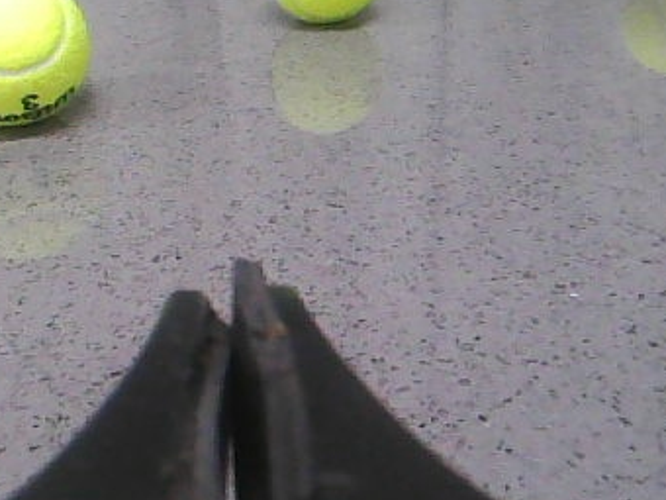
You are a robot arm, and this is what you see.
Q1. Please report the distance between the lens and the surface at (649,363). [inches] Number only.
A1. 10.6

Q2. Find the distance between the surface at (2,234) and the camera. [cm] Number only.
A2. 33.4

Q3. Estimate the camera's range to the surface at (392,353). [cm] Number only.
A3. 27.2

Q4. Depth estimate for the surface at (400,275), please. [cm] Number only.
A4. 30.6

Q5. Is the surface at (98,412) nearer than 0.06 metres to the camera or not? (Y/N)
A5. N

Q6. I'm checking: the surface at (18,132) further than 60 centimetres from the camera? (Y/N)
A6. N

